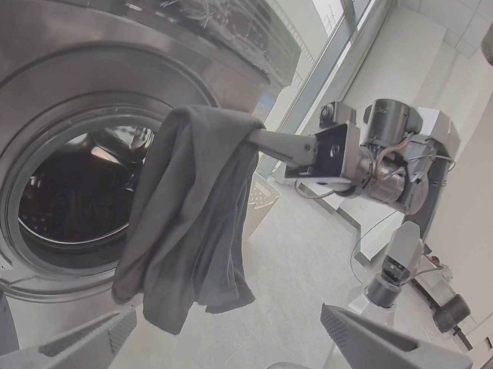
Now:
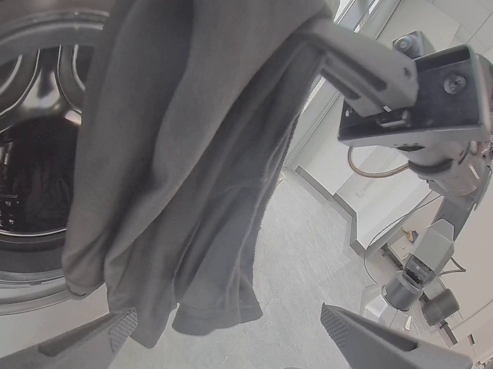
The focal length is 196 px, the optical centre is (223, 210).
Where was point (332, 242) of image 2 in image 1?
[335, 254]
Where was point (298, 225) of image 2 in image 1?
[300, 240]
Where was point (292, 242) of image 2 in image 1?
[294, 256]
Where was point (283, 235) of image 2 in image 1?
[285, 249]
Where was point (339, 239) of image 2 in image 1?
[343, 251]
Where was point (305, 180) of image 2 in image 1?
[308, 196]
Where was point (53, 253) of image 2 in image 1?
[88, 256]
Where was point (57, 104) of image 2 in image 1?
[85, 142]
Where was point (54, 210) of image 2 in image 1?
[86, 225]
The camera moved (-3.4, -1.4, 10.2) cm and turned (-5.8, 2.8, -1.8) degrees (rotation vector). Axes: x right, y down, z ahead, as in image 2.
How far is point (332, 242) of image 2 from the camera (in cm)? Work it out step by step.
Match in image 1: (335, 254)
Lens distortion: too large to triangulate
Depth by eye ≈ 151.3 cm
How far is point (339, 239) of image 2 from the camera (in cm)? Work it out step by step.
Match in image 1: (343, 251)
Lens distortion: too large to triangulate
Depth by eye ≈ 163.2 cm
